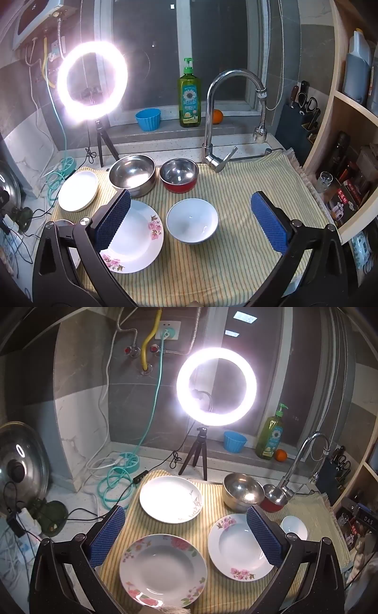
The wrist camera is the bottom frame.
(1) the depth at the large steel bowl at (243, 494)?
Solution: 44.9 centimeters
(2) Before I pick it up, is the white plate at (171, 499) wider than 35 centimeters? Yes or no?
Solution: no
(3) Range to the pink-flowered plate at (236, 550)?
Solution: 30.5 centimeters
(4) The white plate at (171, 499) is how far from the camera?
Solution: 42.5 centimeters
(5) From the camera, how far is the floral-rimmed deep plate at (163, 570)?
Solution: 24.9 centimeters
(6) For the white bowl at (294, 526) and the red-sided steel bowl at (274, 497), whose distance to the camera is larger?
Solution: the red-sided steel bowl
